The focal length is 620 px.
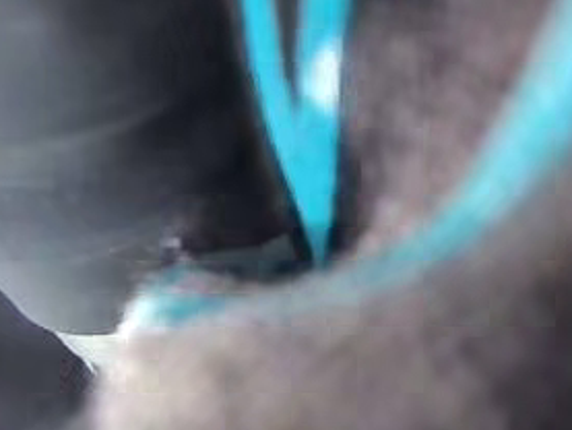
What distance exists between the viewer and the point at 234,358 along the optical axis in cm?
6.2

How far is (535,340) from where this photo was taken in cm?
7.6

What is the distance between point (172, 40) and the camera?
0.063 m

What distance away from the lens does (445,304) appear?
0.088 m

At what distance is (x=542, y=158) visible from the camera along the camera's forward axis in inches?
3.05

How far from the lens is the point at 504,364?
78mm

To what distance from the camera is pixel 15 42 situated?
5.9 centimetres

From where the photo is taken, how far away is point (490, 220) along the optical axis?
0.086 meters

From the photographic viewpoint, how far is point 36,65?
0.199 ft
